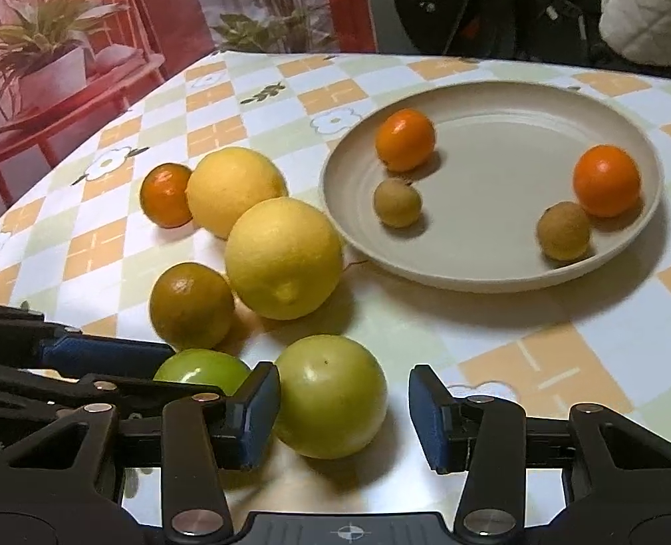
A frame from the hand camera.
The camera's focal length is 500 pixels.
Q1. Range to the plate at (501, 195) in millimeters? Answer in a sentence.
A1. In camera coordinates, the plate at (501, 195) has a depth of 271 mm.

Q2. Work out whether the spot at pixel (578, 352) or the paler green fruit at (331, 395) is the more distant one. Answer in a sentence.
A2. Given the spot at pixel (578, 352) and the paler green fruit at (331, 395), the farther one from the lens is the spot at pixel (578, 352).

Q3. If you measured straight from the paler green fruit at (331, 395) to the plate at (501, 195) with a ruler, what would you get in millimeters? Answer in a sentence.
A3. Measured in 3D, the distance from the paler green fruit at (331, 395) to the plate at (501, 195) is 182 mm.

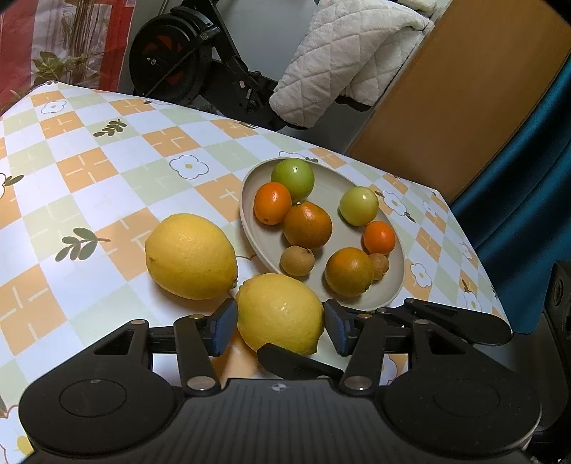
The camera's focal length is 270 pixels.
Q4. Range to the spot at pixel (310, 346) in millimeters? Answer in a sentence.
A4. In camera coordinates, the spot at pixel (310, 346) has a depth of 148 mm.

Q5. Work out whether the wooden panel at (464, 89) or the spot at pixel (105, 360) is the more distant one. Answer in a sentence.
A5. Given the wooden panel at (464, 89) and the spot at pixel (105, 360), the farther one from the lens is the wooden panel at (464, 89).

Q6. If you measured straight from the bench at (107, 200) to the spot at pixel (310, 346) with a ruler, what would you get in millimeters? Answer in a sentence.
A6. Measured in 3D, the distance from the bench at (107, 200) to the spot at pixel (310, 346) is 206 mm.

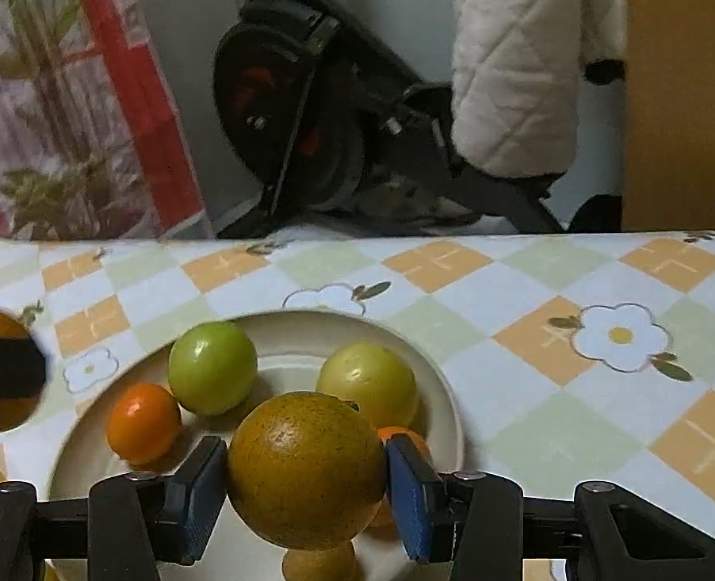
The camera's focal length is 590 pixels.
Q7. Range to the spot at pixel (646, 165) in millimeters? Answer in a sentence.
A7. In camera coordinates, the spot at pixel (646, 165) has a depth of 494 mm.

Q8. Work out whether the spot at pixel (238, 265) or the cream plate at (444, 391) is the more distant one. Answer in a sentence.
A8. Given the spot at pixel (238, 265) and the cream plate at (444, 391), the farther one from the lens is the spot at pixel (238, 265).

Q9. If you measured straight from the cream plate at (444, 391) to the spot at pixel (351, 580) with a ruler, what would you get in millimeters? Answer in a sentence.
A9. Measured in 3D, the distance from the cream plate at (444, 391) to the spot at pixel (351, 580) is 92 mm.

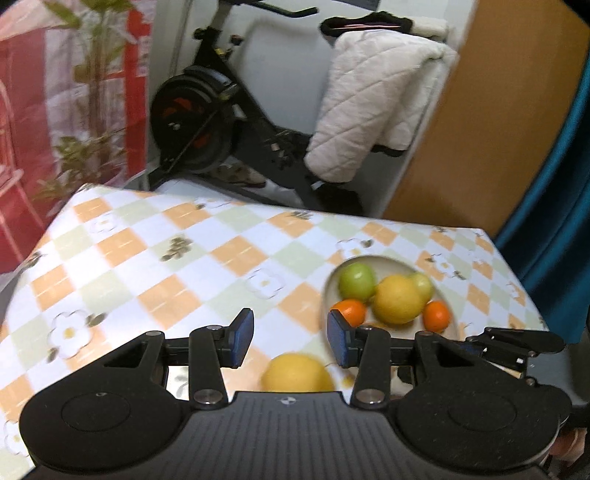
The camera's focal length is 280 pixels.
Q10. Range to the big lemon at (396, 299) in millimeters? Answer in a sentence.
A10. In camera coordinates, the big lemon at (396, 299) has a depth of 284 mm.

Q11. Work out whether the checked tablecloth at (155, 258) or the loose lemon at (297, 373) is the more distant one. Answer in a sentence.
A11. Given the checked tablecloth at (155, 258) and the loose lemon at (297, 373), the farther one from the lens is the checked tablecloth.

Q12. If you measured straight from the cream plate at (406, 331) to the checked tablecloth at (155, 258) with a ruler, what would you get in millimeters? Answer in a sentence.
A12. Measured in 3D, the distance from the cream plate at (406, 331) to the checked tablecloth at (155, 258) is 325 mm.

